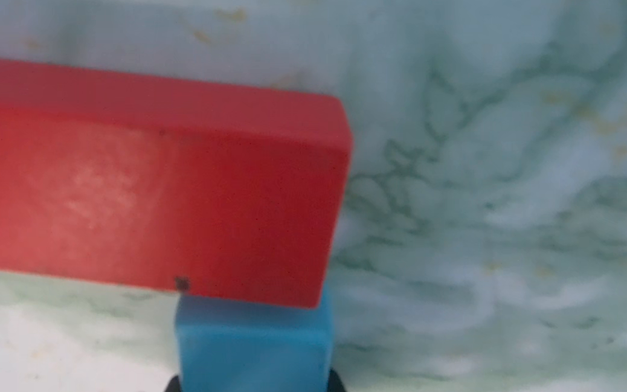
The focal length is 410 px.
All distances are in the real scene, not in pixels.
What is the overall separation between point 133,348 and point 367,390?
2.24 inches

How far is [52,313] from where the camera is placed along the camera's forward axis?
0.278 feet

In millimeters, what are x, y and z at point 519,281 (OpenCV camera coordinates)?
(38, 15, 89)

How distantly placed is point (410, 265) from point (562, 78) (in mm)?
38

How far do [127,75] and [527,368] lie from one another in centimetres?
10.2

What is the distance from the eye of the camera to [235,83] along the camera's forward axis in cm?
6.1

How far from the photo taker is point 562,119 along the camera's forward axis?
0.07m

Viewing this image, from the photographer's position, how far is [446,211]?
7.9cm

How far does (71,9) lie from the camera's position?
0.05 meters

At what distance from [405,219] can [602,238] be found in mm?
35

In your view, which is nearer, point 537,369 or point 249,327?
point 249,327

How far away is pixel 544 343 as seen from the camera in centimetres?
10.0

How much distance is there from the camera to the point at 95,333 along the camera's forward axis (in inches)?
3.51

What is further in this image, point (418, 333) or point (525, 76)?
point (418, 333)

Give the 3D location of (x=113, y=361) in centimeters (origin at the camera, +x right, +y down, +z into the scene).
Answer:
(-4.9, 3.8, 9.4)

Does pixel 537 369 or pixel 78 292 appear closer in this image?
pixel 78 292

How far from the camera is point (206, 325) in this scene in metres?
0.07

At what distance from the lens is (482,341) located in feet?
0.32

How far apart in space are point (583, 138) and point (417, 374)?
0.06 meters

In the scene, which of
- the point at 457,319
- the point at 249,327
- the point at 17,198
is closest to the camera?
the point at 17,198

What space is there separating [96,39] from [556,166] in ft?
0.25

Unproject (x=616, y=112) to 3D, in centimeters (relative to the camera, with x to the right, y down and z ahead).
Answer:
(4.5, -1.2, 7.1)

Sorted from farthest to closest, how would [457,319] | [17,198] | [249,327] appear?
1. [457,319]
2. [249,327]
3. [17,198]
